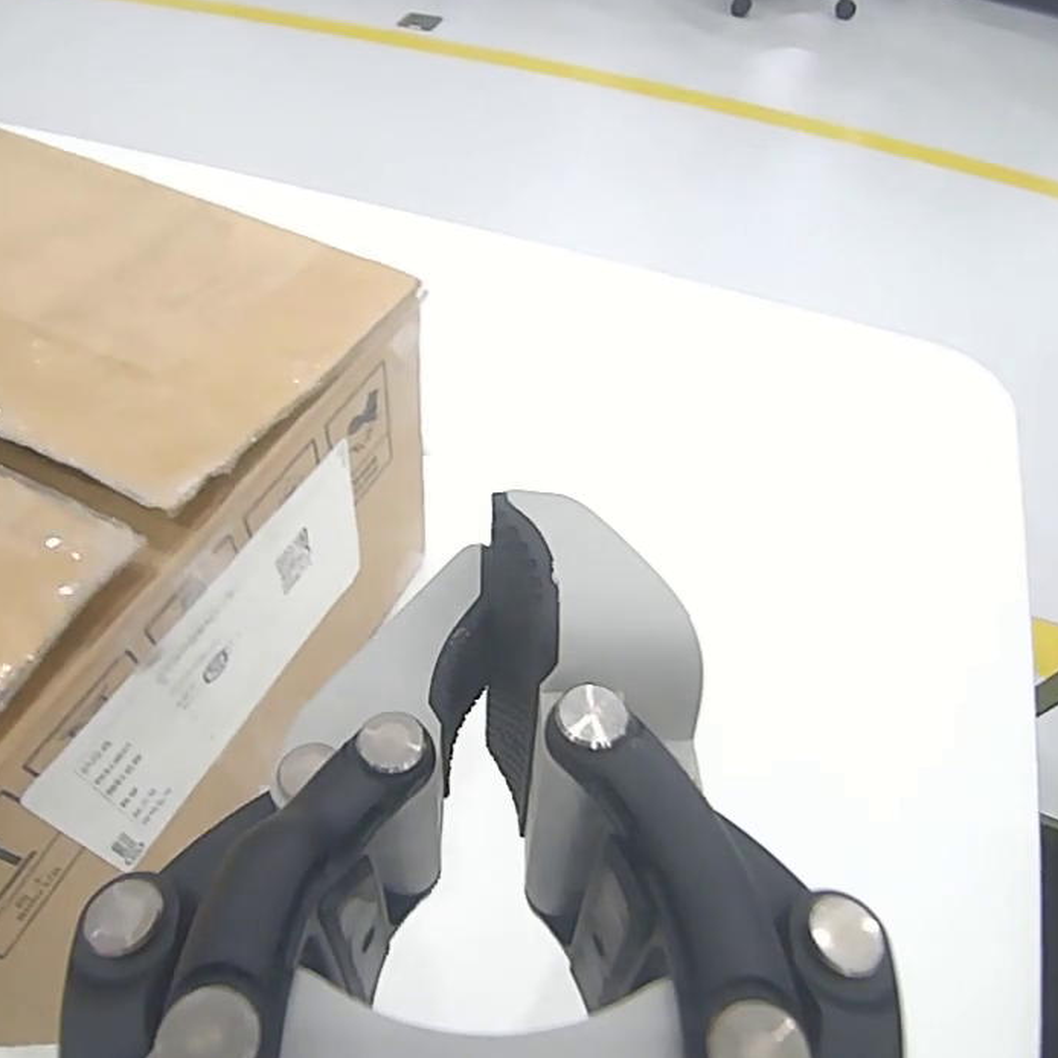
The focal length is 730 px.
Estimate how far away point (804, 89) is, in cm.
206.1
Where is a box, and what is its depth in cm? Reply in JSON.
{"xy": [22, 485], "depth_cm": 17.8}
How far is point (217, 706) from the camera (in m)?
0.224
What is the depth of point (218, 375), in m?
0.198
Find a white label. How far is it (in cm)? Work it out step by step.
Position in the image: (137, 759)
Edges: (71, 838), (354, 508)
Span in the image = √((354 − 71)² + (838 − 508)²) = 435 px
True span ≈ 12.6 cm
Depth = focal length × true span ÷ span in the image = 730 × 12.6 ÷ 435 = 21.1 cm
